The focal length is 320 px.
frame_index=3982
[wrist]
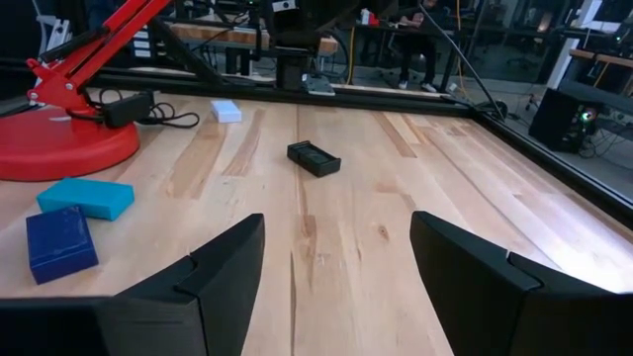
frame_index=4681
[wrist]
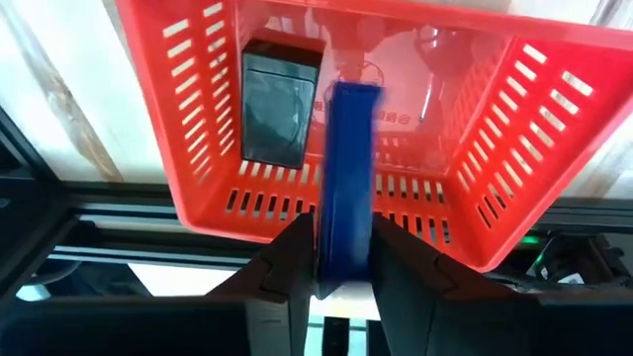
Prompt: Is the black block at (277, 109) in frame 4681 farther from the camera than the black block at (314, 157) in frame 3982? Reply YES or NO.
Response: NO

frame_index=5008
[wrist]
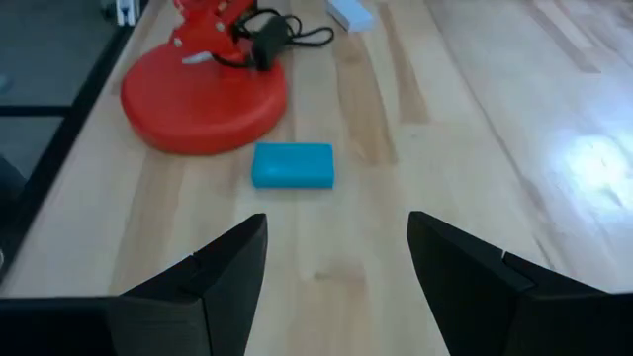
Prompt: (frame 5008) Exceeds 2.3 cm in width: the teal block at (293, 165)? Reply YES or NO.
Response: YES

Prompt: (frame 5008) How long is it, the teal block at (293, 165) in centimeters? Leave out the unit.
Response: 6.2

